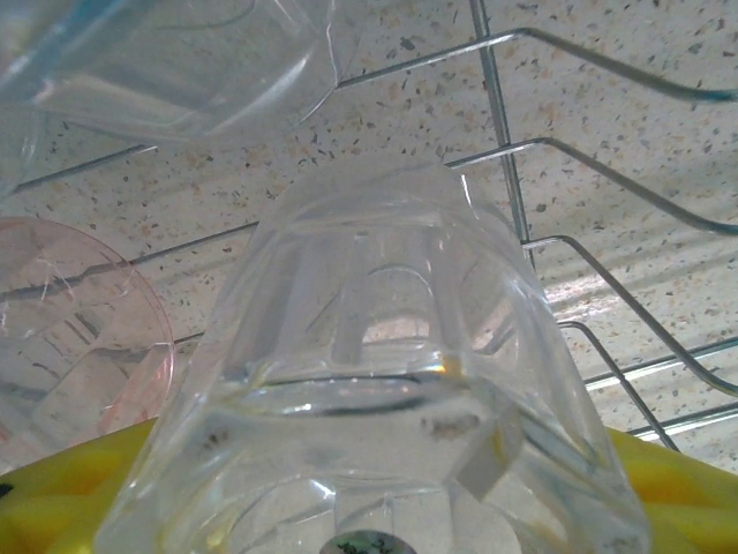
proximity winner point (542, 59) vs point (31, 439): Point (542, 59).
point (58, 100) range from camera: 14.5 centimetres.
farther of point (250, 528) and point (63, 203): Point (63, 203).
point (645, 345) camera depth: 18.6 centimetres.
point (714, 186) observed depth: 16.5 centimetres.
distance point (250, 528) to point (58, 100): 15.0 centimetres.
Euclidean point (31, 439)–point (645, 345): 26.0 centimetres.
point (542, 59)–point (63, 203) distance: 17.2 centimetres.
